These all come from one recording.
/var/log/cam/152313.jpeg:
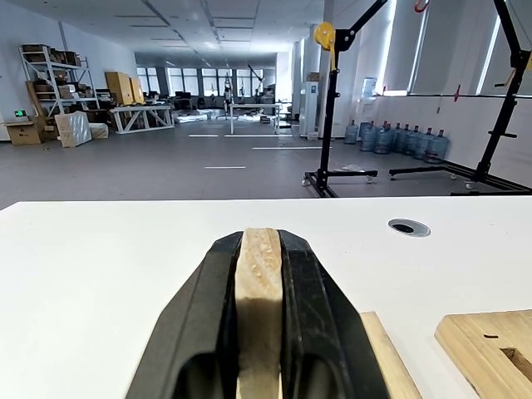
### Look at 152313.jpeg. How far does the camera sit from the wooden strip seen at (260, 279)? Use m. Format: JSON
{"value_m": 0.07}

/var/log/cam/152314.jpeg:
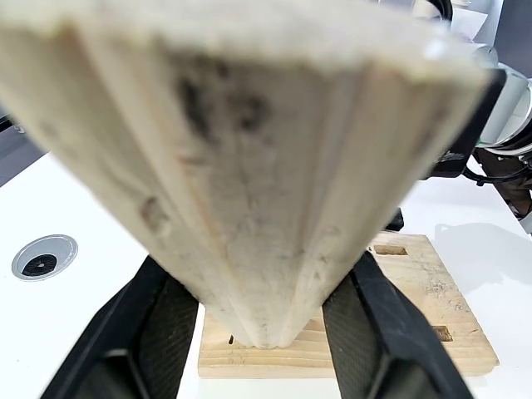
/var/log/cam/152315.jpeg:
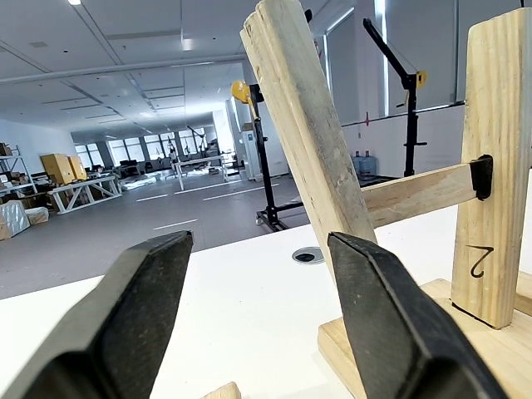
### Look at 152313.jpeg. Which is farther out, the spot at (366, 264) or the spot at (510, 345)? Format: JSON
{"value": "spot at (366, 264)"}

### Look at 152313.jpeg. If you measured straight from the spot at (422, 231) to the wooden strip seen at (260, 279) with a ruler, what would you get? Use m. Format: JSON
{"value_m": 0.40}

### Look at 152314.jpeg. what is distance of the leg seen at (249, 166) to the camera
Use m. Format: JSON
{"value_m": 0.04}

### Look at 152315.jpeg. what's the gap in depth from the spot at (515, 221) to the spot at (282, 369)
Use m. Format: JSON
{"value_m": 0.04}

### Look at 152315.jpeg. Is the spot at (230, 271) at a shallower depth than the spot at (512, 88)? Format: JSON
{"value": false}

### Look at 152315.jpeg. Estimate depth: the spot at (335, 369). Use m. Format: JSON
{"value_m": 0.19}

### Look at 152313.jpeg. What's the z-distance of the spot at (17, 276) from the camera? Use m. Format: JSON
{"value_m": 0.29}

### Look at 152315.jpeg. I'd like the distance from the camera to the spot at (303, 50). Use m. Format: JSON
{"value_m": 0.11}

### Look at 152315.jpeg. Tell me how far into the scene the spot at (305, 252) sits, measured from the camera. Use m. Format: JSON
{"value_m": 0.40}

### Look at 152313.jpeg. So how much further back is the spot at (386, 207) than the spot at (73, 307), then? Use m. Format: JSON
{"value_m": 0.22}

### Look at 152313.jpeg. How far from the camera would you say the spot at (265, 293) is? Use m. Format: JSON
{"value_m": 0.06}

